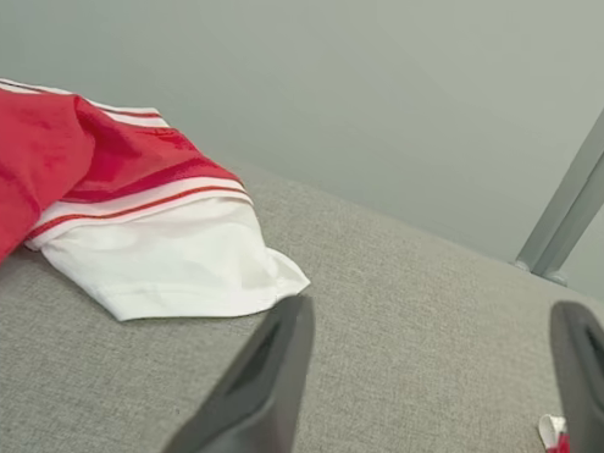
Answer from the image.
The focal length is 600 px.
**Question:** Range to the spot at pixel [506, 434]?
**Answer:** 0.265 m

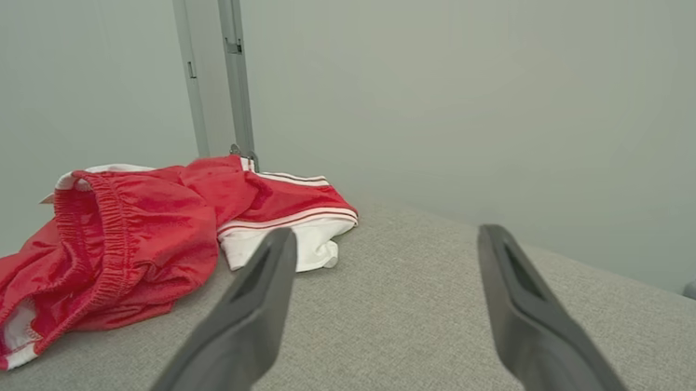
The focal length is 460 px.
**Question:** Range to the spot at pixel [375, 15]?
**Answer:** 0.716 m

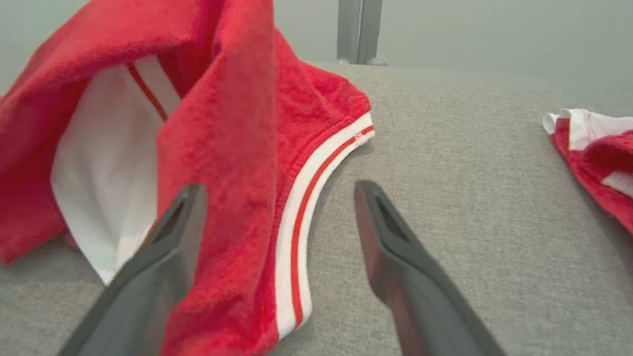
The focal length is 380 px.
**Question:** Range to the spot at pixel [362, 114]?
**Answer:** 0.257 m

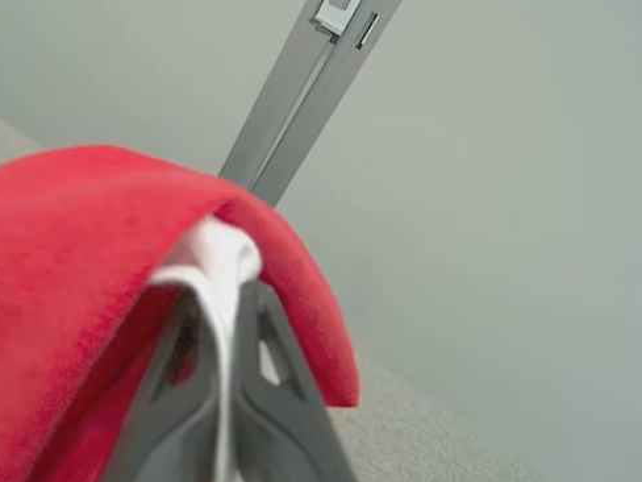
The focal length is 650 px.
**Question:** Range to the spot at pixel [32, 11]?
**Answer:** 0.589 m

